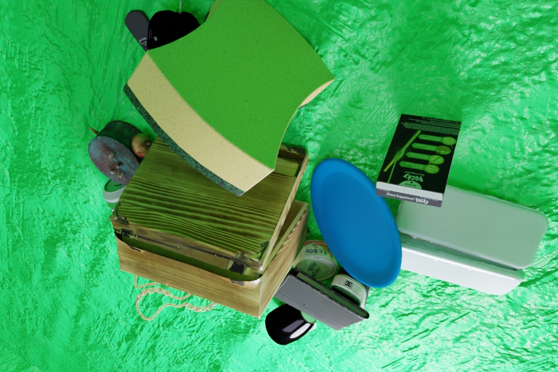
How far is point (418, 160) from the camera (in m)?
0.700
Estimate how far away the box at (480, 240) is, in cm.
82.4
